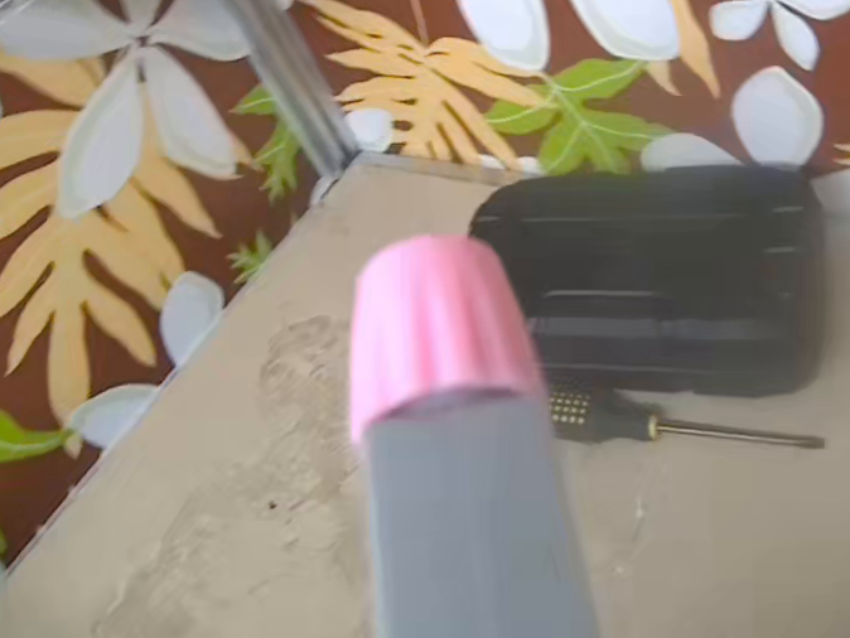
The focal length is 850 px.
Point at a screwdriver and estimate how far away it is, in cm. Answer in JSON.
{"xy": [589, 412], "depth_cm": 53.1}
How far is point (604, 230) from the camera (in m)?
0.565
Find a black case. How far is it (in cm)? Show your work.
Pixel: (665, 270)
Edges: (646, 174), (646, 388)
Size in the image = 388 - 174 = 214 px
True size ~ 13.8 cm
Depth = focal length * true size / size in the image = 850 * 13.8 / 214 = 54.8 cm
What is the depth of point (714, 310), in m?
0.493
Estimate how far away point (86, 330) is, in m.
0.709
